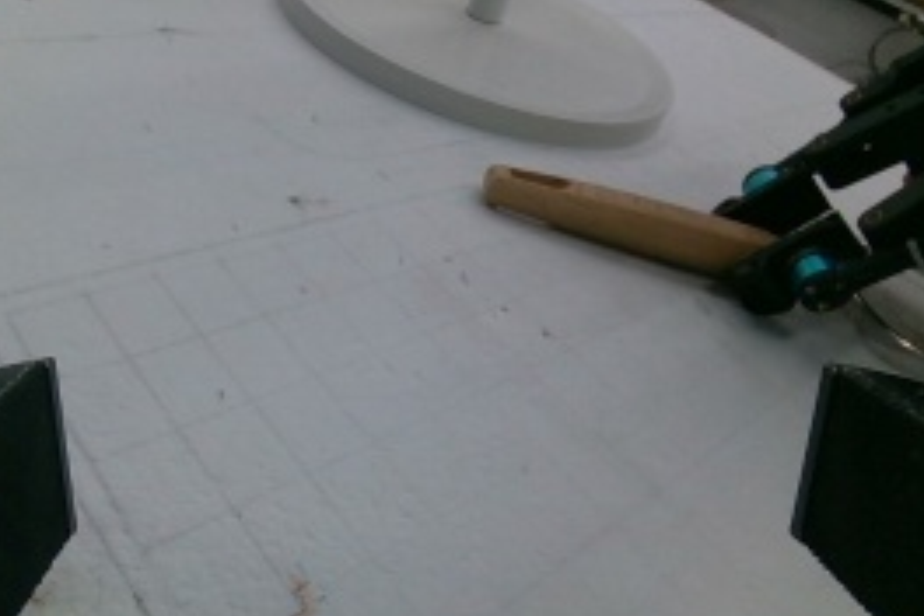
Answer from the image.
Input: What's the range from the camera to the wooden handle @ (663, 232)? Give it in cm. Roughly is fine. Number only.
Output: 27
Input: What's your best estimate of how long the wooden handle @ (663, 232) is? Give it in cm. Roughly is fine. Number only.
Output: 10
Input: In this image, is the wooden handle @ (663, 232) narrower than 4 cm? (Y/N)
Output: Y
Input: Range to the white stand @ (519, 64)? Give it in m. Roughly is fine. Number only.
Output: 0.35
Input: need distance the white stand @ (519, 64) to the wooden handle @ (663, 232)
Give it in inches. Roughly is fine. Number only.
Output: 5
